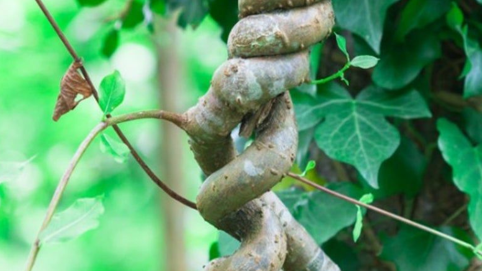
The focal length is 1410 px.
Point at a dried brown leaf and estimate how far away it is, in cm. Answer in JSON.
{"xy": [71, 91], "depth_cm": 72.2}
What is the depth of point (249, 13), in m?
0.716
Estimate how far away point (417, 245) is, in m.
0.977
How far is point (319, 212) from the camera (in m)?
0.943
